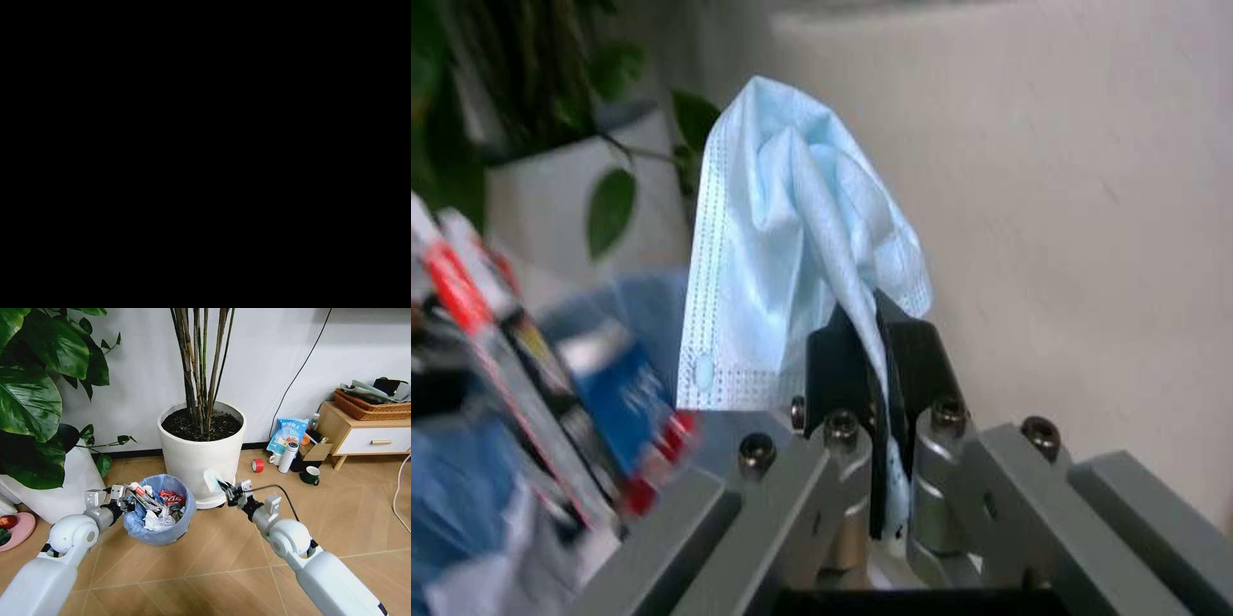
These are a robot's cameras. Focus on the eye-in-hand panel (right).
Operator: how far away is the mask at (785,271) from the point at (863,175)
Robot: About 3.7 cm.
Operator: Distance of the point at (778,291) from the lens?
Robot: About 14.9 cm.
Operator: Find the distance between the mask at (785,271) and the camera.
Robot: About 14.7 cm.
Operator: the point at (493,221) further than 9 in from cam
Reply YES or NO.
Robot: YES.
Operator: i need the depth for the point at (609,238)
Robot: About 49.8 cm.
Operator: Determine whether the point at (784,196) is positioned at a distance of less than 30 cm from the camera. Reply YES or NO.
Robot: YES.
